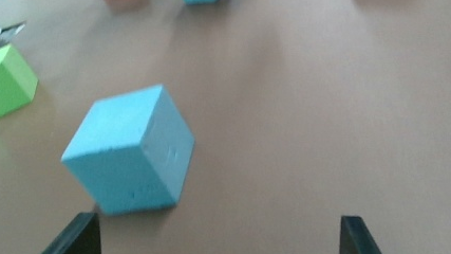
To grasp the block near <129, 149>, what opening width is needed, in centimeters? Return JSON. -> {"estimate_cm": 9}
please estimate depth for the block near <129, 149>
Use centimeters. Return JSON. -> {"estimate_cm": 25}
